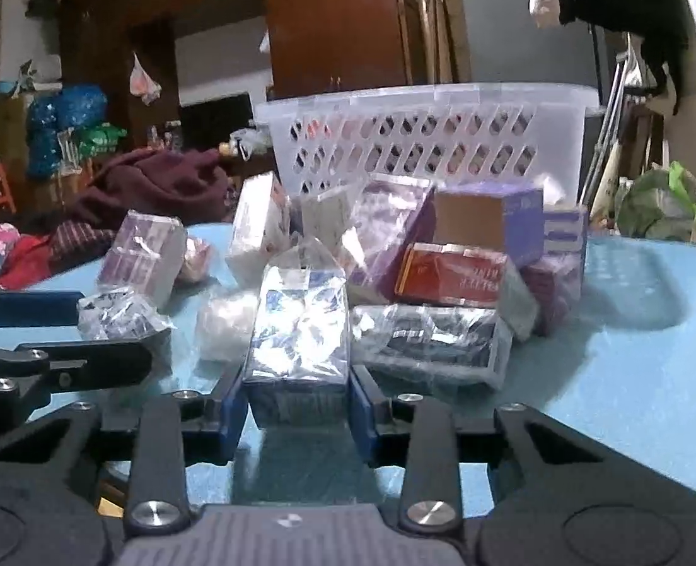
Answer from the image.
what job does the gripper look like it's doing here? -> picking up a small wrapped box
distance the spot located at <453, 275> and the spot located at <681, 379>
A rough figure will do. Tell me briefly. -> Best guess: 124 mm.
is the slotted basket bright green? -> no, it's a whitish, see-through plastic.
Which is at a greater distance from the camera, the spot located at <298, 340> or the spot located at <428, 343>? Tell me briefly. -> It's the spot located at <428, 343>.
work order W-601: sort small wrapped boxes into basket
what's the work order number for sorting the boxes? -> the work order number is W-601.
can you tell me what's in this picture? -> a dark gripper is closed around a shiny plastic-wrapped box, with a pile of other small packages and a slotted plastic basket behind it in a cluttered room.
